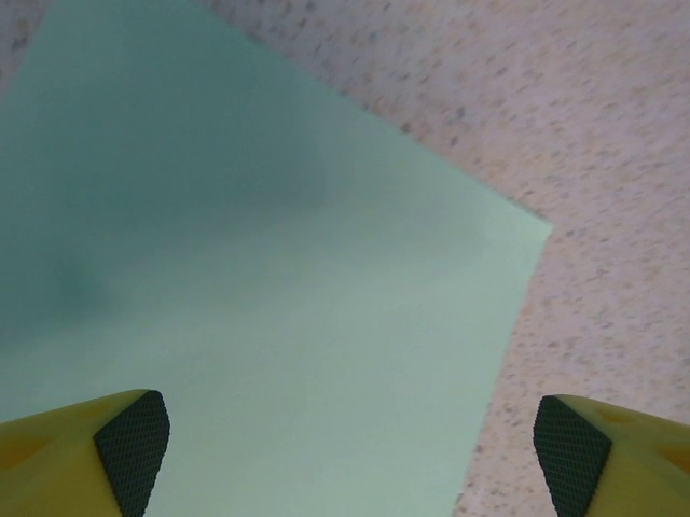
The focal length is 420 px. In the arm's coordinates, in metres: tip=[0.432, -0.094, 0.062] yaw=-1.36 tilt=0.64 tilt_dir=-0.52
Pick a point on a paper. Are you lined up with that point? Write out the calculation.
Paper: at (271, 280)
Spot straight below the gripper: (283, 359)
Error right in the picture ≈ -0.005 m
Error up in the picture ≈ 0.027 m
Picture right, in the arm's axes = (cos(yaw), sin(yaw)) = (cos(-1.36), sin(-1.36)) = (0.209, -0.978)
Picture up, in the arm's axes = (-sin(yaw), cos(yaw)) = (0.978, 0.209)
Move = error right · picture right + error up · picture up = -0.005 · (0.209, -0.978) + 0.027 · (0.978, 0.209) = (0.025, 0.011) m
Goal = tip + move = (0.432, -0.094) + (0.025, 0.011) = (0.457, -0.083) m
Length of the move = √(0.025² + 0.011²) = 0.027 m
Lined up (within 0.02 m)? 0.027 ≥ 0.02, so no
